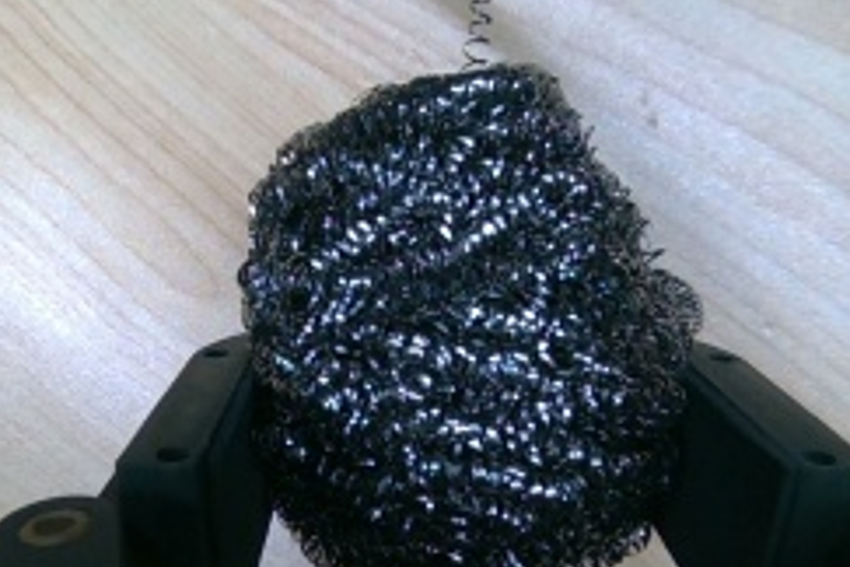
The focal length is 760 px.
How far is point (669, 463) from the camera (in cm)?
8.1
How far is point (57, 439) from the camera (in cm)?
15.7
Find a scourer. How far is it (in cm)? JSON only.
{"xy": [473, 327], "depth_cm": 7.1}
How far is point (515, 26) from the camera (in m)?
0.149
